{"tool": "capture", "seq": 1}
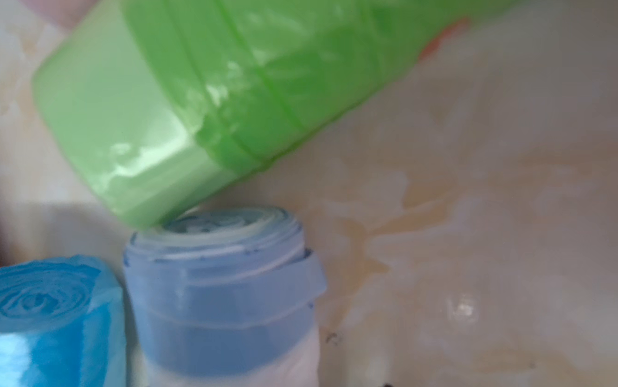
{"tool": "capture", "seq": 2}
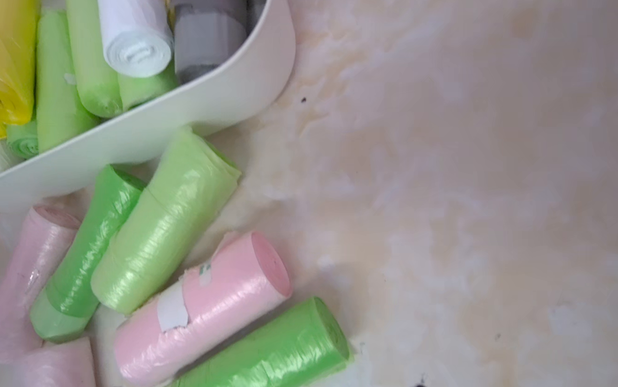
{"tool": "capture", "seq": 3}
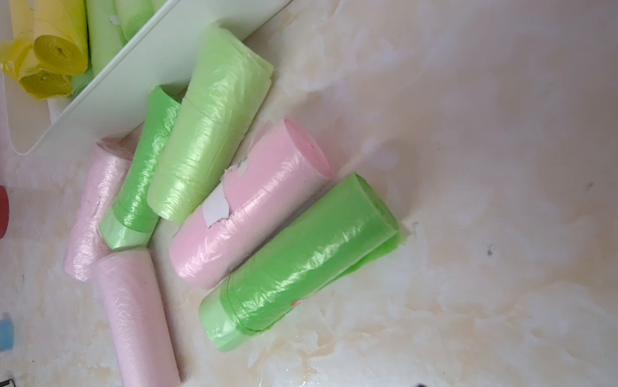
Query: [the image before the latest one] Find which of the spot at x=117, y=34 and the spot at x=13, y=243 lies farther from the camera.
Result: the spot at x=13, y=243
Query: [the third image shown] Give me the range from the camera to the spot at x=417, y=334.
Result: approx. 19.5 cm
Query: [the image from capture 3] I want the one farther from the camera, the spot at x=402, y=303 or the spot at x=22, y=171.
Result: the spot at x=22, y=171
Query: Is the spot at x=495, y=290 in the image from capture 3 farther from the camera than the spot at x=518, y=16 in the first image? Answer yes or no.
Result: yes
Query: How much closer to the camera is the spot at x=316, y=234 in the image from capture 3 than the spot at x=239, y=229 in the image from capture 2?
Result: 5.6 cm
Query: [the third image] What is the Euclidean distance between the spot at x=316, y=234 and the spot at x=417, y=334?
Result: approx. 8.4 cm
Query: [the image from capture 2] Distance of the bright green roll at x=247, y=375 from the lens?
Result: approx. 18.3 cm
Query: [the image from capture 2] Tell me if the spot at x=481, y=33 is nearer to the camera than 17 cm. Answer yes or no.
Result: no
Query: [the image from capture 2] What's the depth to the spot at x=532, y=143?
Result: approx. 21.4 cm
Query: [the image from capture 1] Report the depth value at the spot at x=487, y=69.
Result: approx. 8.6 cm
